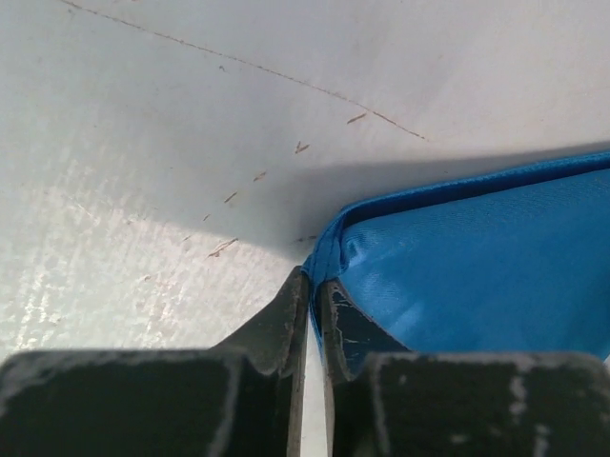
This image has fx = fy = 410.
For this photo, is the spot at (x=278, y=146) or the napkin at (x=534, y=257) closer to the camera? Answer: the spot at (x=278, y=146)
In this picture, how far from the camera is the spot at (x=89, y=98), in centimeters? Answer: 9.9 centimeters
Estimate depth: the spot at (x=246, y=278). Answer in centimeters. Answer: 15.4 centimeters
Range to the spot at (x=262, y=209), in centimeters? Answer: 13.6 centimeters
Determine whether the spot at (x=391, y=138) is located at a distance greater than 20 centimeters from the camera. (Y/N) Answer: N
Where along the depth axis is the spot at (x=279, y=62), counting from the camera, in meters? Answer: 0.108 meters
